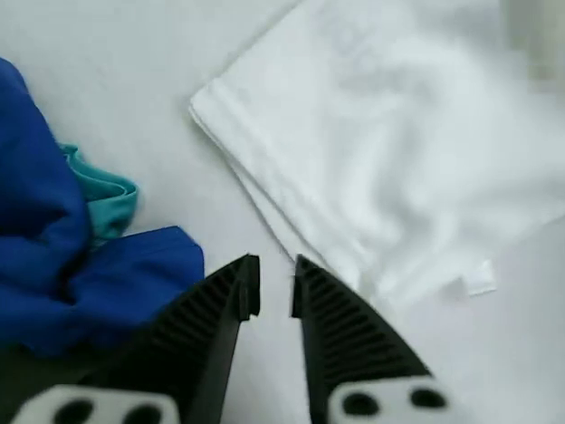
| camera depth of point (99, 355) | 19.1cm. |
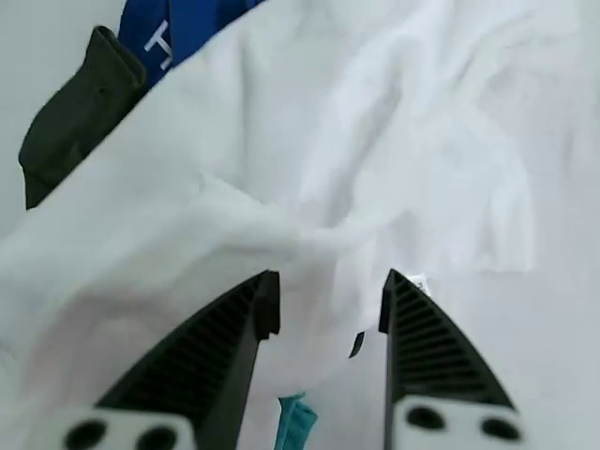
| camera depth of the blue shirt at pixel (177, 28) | 20.6cm. |
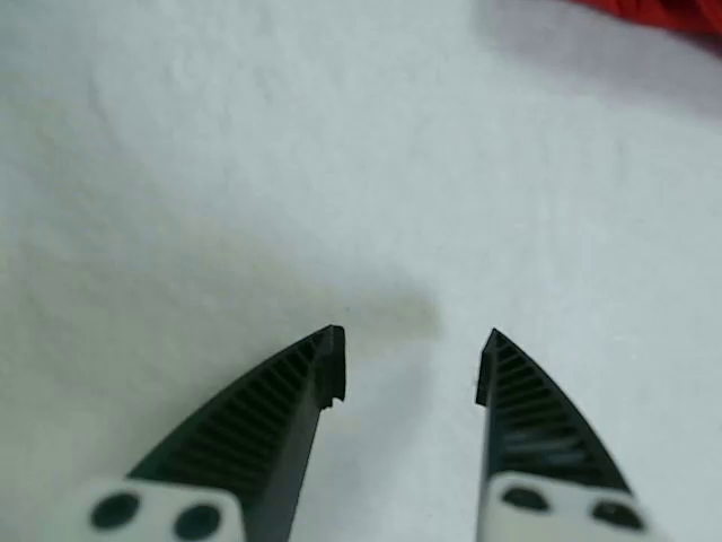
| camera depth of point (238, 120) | 13.8cm. |
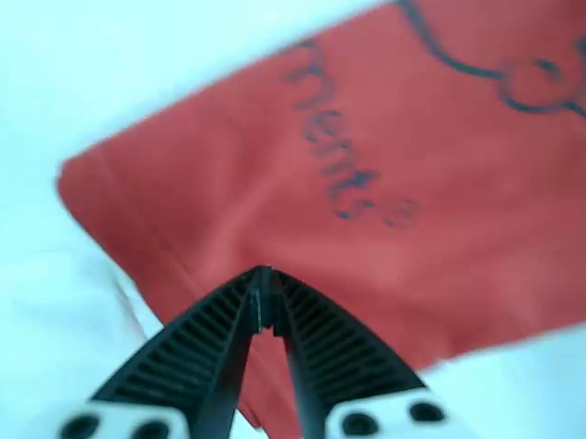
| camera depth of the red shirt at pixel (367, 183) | 16.6cm. |
